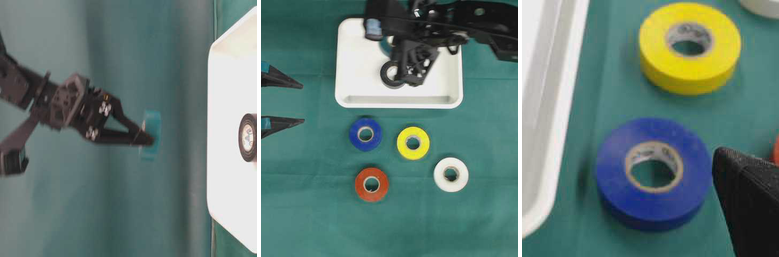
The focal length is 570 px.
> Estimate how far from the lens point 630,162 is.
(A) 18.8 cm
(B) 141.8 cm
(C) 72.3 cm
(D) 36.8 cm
(D)
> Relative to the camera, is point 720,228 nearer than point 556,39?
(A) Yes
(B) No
(A)
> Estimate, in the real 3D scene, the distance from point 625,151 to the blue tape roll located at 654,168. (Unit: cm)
2.7 cm
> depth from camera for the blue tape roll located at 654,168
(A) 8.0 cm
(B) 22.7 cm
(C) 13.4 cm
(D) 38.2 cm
(D)
